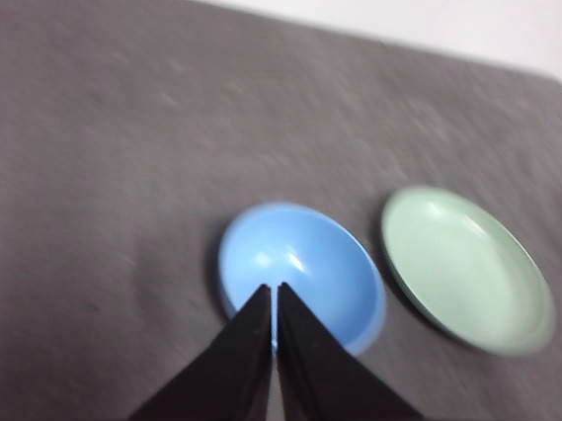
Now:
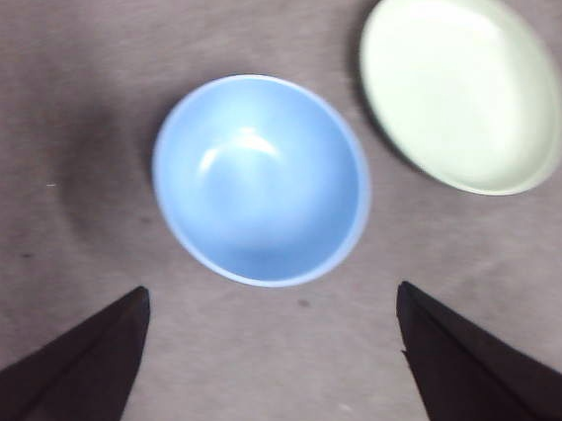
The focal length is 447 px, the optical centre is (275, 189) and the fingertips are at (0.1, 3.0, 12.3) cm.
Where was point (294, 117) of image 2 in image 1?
[330, 247]
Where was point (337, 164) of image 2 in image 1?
[359, 284]
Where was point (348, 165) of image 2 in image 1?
[369, 286]
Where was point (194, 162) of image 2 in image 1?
[249, 264]
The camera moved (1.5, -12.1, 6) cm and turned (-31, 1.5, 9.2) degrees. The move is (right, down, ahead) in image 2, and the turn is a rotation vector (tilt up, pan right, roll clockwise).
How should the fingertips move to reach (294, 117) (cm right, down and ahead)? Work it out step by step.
Same point in image 1: (330, 247)
Lens distortion: small
With the camera's turn undone = (330, 247) rotated by (31, -1.5, -9.2) degrees = (310, -15)
Parallax in y = -15 - 117 = -132 px
Pixels from centre = -15 - 189 = -204 px
Depth = (focal length * move down - pixels from centre * move ahead) / parallax = (447 * (-12.1) - (-204) * 6) / (-132) = (-5408.7 - (-1224)) / (-132) = -4184.7 / (-132) = 31.7 cm
Right of the camera = (x - centre x) * depth / focal length = (294 - 275) * 31.7 / 447 = 1.3 cm
Down from the camera = (y - centre y) * depth / focal length = (117 - 189) * 31.7 / 447 = -5.1 cm
Offset = (right, down, depth) - fingertips = (1.3, -5.1, 31.7) - (0.1, 3.0, 12.3) = (1.2, -8.1, 19.4) cm
Would closing now pinch that exact spot? no
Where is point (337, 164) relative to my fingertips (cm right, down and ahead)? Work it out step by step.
Same point in image 1: (359, 284)
Lens distortion: small
With the camera's turn undone = (359, 284) rotated by (31, -1.5, -9.2) degrees = (344, 21)
Parallax in y = 21 - 164 = -143 px
Pixels from centre = 21 - 189 = -168 px
Depth = (focal length * move down - pixels from centre * move ahead) / parallax = (447 * (-12.1) - (-168) * 6) / (-143) = (-5408.7 - (-1008)) / (-143) = -4400.7 / (-143) = 30.8 cm
Right of the camera = (x - centre x) * depth / focal length = (337 - 275) * 30.8 / 447 = 4.3 cm
Down from the camera = (y - centre y) * depth / focal length = (164 - 189) * 30.8 / 447 = -1.7 cm
Offset = (right, down, depth) - fingertips = (4.3, -1.7, 30.8) - (0.1, 3.0, 12.3) = (4.2, -4.7, 18.5) cm
Would closing now pinch that exact spot? no
